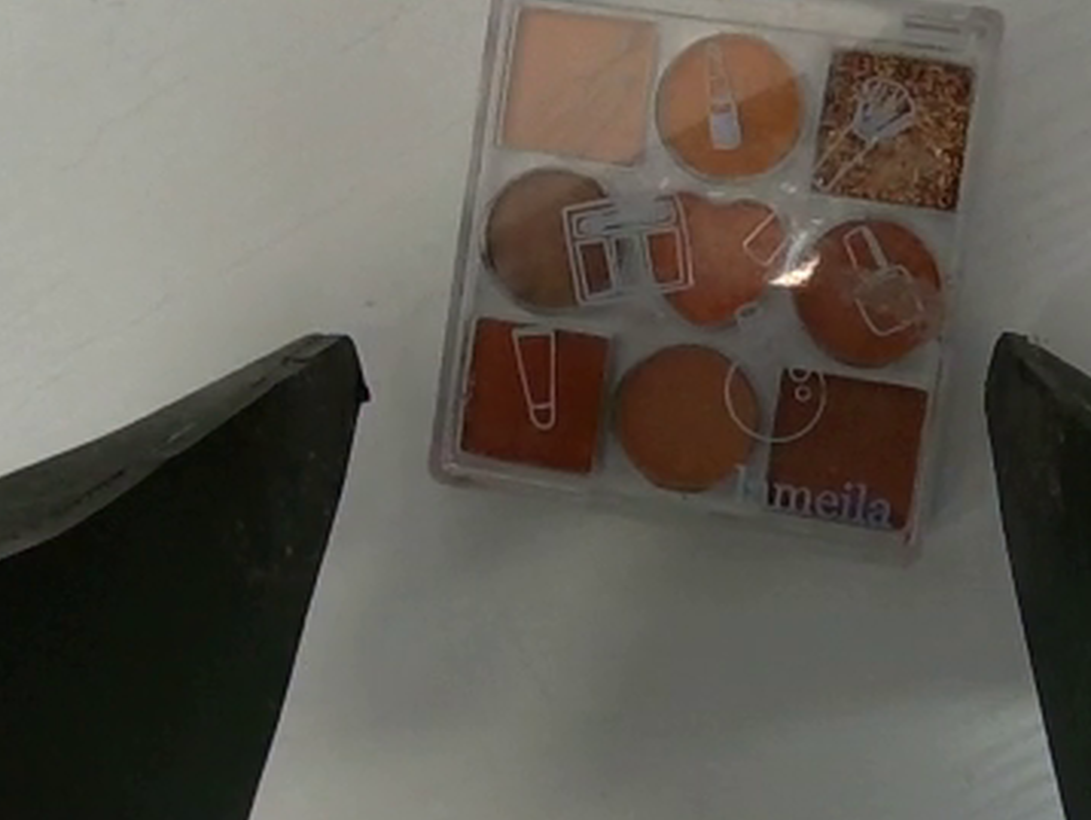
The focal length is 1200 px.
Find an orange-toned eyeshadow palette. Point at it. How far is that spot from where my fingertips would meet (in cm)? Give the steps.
Where the fingertips would meet: pixel (669, 374), depth ≈ 14.9 cm
Orange-toned eyeshadow palette: pixel (723, 175), depth ≈ 15.7 cm
Ahead = object depth − fingertip depth = 15.7 − 14.9 = 0.8 cm
Right of the fingertips ≈ 0.7 cm
Down from the fingertips ≈ -2.5 cm
Total distance = √(ahead² + right² + down²) = √(0.8² + 0.7² + (-2.5)²) = 2.7 cm
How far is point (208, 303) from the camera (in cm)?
17.1
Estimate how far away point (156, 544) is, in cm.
9.9
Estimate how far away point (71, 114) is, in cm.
17.3
